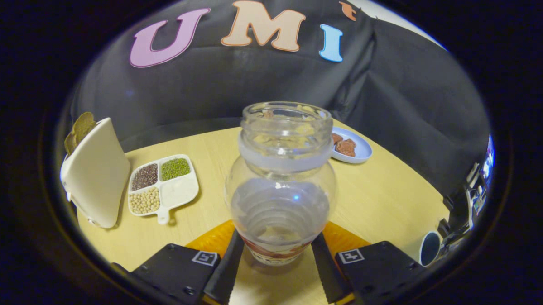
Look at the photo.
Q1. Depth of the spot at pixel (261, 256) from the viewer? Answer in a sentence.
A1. Along the camera's viewing axis, the spot at pixel (261, 256) is 0.093 m out.

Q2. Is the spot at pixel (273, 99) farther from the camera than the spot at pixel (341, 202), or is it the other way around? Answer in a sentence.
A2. Of the pair the spot at pixel (273, 99) and the spot at pixel (341, 202), the one farther out is the spot at pixel (273, 99).

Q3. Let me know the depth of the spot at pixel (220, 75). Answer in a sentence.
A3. The camera sees the spot at pixel (220, 75) at a depth of 0.414 m.

